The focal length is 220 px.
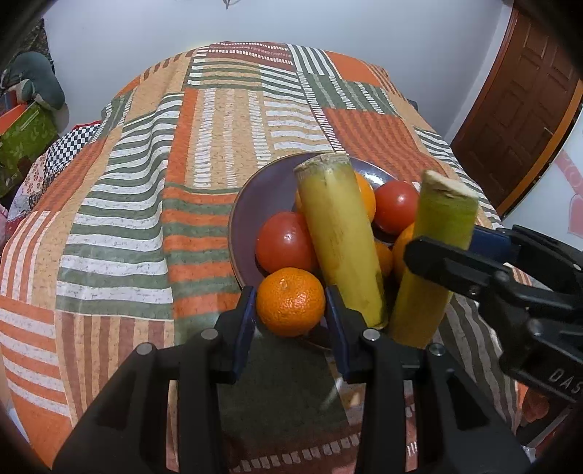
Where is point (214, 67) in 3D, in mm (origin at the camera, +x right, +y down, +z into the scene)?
(-129, -276, 274)

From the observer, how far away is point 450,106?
134.6 centimetres

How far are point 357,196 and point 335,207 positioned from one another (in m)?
0.017

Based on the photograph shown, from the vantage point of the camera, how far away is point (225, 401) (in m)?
0.106

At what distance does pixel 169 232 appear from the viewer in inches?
5.99

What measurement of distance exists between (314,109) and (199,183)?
0.745 ft

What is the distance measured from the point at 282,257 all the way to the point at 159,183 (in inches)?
5.42

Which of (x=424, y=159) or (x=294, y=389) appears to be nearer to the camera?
(x=294, y=389)

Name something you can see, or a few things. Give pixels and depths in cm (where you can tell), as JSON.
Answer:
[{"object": "striped patchwork cover", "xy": [146, 204], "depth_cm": 18.6}, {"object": "dark purple plate", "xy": [251, 204], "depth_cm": 17.7}, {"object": "small orange mandarin", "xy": [290, 302], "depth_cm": 10.2}, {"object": "brown door", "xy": [528, 102]}]

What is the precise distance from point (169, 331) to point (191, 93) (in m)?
0.293

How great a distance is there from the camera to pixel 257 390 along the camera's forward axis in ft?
0.375

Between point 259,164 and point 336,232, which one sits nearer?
point 336,232

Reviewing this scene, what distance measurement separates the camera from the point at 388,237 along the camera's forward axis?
0.193 m

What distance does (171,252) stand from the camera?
145mm

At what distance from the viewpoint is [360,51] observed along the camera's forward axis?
0.929 meters

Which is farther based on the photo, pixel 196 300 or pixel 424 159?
pixel 424 159

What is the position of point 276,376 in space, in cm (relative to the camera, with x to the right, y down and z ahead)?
(-1.0, 8.9, 12.2)

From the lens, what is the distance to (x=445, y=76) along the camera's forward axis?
1.083 m
